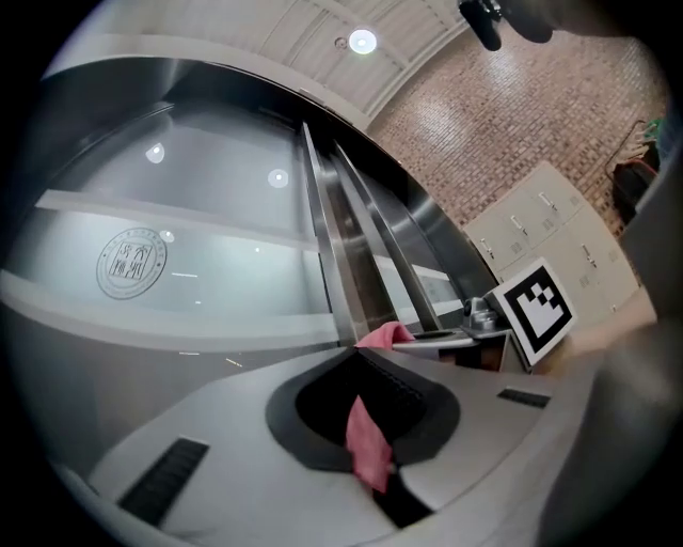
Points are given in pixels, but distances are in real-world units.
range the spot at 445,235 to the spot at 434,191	945 mm
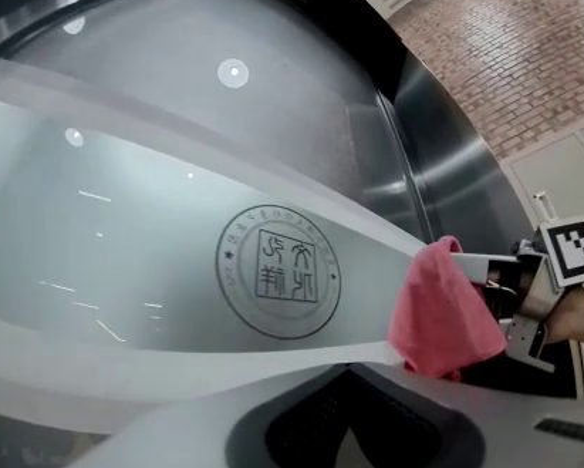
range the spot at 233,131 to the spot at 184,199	100 mm
